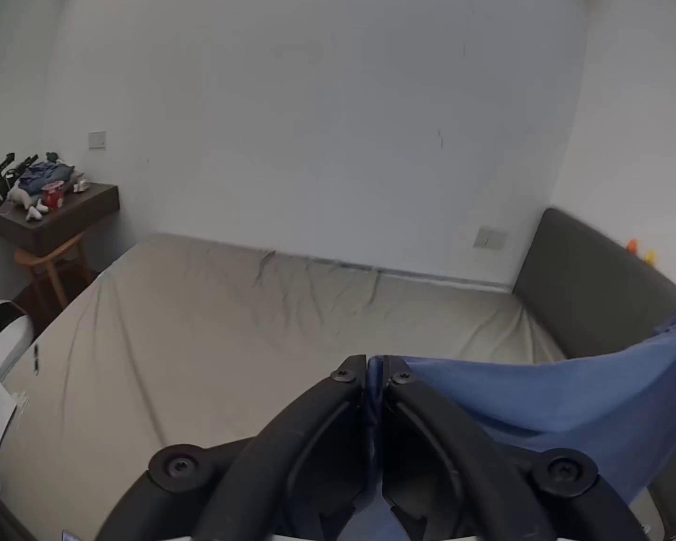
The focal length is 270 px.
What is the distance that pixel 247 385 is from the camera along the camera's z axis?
0.669 meters

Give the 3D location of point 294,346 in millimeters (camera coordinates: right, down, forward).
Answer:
(-138, 237, 817)

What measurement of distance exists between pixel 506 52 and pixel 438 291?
116.2 cm

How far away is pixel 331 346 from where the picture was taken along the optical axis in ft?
2.751

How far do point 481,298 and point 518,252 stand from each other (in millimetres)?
354

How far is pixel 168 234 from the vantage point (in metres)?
1.267

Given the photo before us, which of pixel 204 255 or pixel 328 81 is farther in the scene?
pixel 204 255

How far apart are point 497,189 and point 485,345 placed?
2.344ft

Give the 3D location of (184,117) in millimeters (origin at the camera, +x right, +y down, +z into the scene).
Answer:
(-723, -656, 968)

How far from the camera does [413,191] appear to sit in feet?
3.597

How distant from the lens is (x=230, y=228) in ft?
4.040

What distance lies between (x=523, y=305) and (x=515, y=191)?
59.0 centimetres

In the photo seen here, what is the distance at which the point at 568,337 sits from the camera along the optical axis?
818mm

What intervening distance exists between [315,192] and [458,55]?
0.856 meters

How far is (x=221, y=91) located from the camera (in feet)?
2.982

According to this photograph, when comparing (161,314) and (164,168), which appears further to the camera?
(164,168)

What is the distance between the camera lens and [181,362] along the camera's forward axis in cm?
67.7

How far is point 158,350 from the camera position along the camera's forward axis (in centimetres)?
68.7

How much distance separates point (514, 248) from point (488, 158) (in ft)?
1.676

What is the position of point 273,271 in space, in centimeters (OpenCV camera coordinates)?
(-28.0, 0.6, 114.7)

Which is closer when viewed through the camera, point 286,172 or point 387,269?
point 286,172
